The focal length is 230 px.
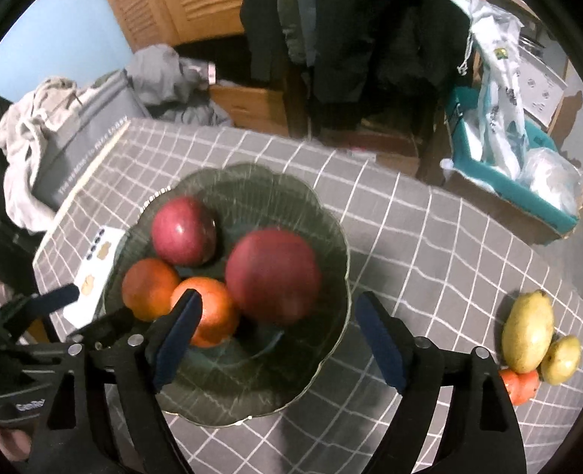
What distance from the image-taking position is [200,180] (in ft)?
0.822

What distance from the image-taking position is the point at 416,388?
0.051 metres

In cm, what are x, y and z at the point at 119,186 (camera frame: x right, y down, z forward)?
(-29.2, -8.6, 31.2)

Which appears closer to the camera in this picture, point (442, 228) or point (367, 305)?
point (367, 305)

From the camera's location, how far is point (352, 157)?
251mm

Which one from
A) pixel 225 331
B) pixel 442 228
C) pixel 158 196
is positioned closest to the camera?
pixel 225 331

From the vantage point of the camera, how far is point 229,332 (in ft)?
0.575

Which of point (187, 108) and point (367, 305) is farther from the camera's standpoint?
point (187, 108)

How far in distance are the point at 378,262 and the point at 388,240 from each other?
25 mm

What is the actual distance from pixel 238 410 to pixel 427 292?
19.4 centimetres

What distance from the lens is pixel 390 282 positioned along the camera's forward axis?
0.603 feet

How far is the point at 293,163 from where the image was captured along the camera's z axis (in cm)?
25.7

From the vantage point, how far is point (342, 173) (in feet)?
0.790

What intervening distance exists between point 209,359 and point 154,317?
0.212ft

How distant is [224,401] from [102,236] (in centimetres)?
29.0

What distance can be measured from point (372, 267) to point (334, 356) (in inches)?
3.28

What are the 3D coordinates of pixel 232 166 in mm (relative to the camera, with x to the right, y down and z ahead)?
(-69, -82, 258)

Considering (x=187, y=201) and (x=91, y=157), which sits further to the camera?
(x=91, y=157)

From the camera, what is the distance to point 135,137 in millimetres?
345

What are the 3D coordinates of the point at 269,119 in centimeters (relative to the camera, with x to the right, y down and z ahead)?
(-7.0, -39.2, 70.8)

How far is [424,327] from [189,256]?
0.706 ft

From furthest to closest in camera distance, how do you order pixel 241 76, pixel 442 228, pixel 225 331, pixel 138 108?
pixel 241 76 → pixel 138 108 → pixel 442 228 → pixel 225 331

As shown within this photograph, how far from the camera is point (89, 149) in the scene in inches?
12.92
